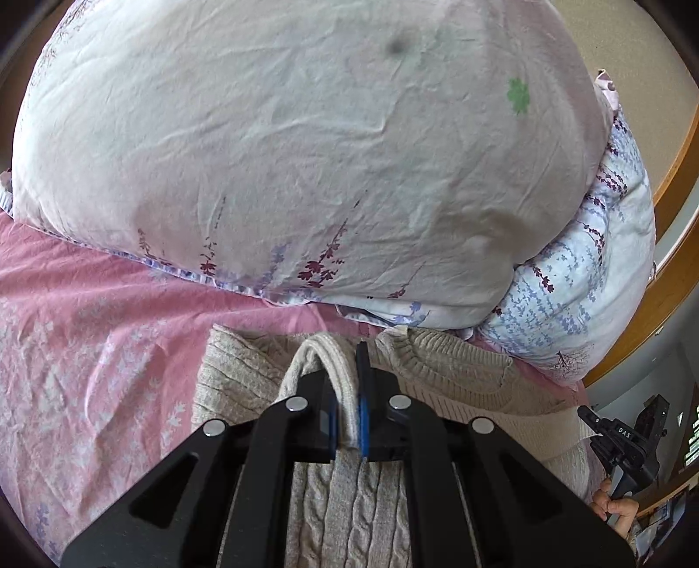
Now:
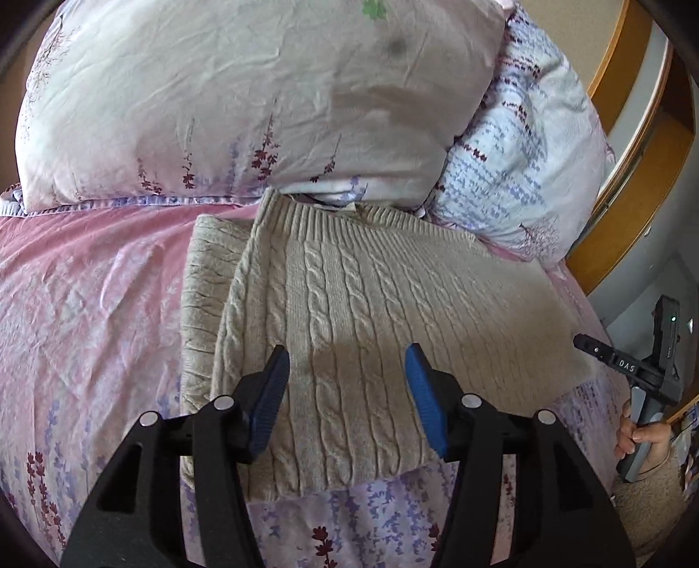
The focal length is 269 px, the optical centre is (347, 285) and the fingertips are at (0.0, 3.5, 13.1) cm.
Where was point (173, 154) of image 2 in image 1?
[189, 237]
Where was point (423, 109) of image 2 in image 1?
[520, 236]
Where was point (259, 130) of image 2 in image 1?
[321, 238]
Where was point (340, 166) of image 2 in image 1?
[410, 295]
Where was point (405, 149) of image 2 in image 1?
[485, 281]
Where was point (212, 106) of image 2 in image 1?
[257, 185]
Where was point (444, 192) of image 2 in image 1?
[499, 316]
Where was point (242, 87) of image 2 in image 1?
[312, 168]
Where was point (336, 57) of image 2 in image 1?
[461, 158]
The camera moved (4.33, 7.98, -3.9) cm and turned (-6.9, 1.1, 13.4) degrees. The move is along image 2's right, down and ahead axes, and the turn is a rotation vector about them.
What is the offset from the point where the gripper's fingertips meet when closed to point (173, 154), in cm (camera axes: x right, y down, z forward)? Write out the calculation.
Same point in image 1: (189, 237)
Lens distortion: too large to triangulate
Depth: about 15.3 cm
Right of the camera: about -13.2 cm
Down from the camera: about -9.9 cm
From the fingertips = (right, down, depth) - fingertips = (-13.2, -9.9, 15.3) - (0.0, 3.5, 13.1) = (-13.2, -13.4, 2.2) cm
Between the fingers? no
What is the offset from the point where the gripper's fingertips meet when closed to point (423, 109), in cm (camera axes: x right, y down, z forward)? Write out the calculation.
Same point in image 1: (520, 236)
Lens distortion: too large to triangulate
Depth: about 20.7 cm
Right of the camera: about 7.1 cm
Down from the camera: about -16.6 cm
From the fingertips = (right, down, depth) - fingertips = (7.1, -16.6, 20.7) - (0.0, 3.5, 13.1) = (7.1, -20.1, 7.6) cm
Between the fingers? no
